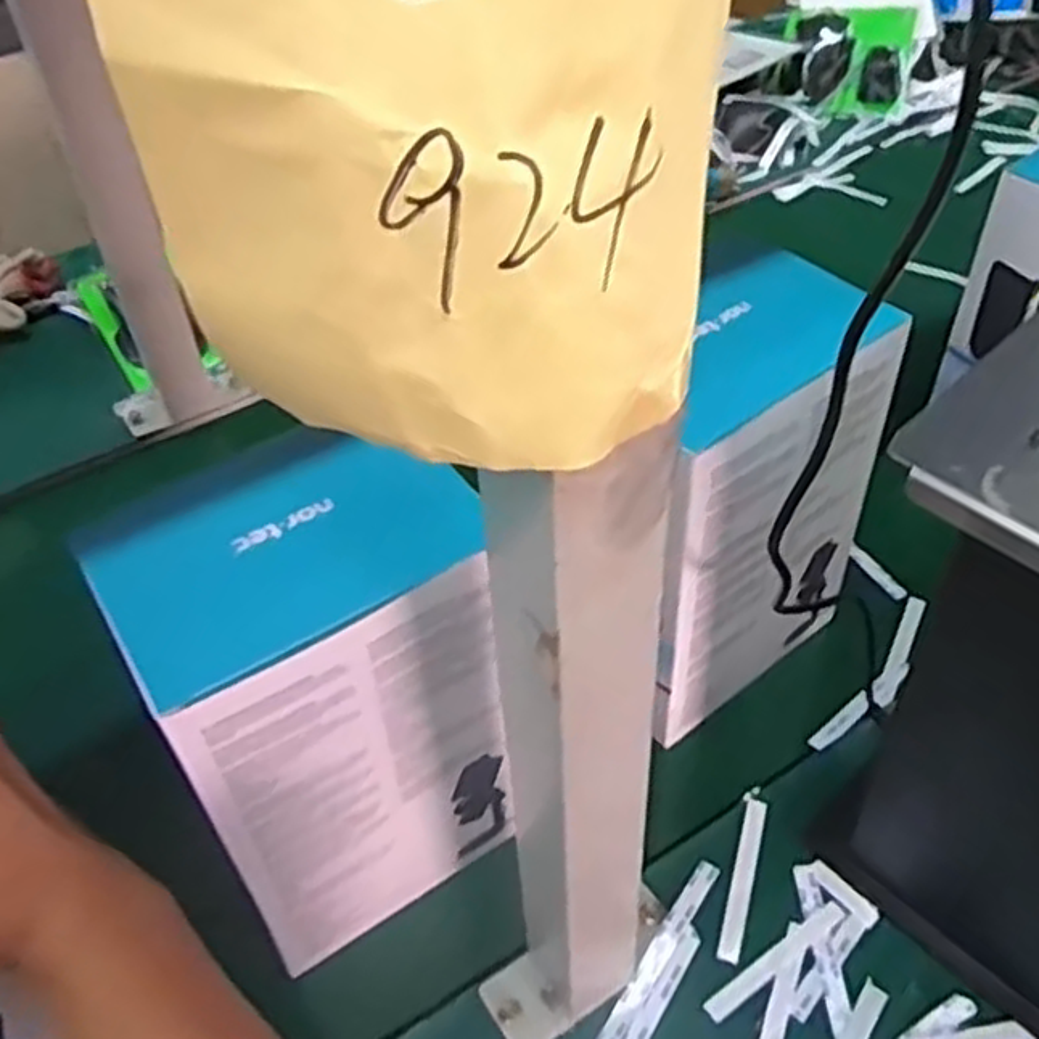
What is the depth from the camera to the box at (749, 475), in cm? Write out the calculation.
Edges: (765, 254), (689, 733)
Real span across the view ≈ 26.5 cm
Apparent span = sqrt((765 - 689)^2 + (733 - 254)^2) = 485 px
Focal length ≈ 1030 px
Distance = focal length * real span / apparent span = 1030 * 26.5 / 485 = 56.3 cm
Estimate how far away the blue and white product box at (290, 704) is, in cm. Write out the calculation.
Edges: (232, 458), (454, 876)
Real span across the view ≈ 22.2 cm
Apparent span = sqrt((454 - 232)^2 + (876 - 458)^2) = 473 px
Distance = focal length * real span / apparent span = 1030 * 22.2 / 473 = 48.3 cm
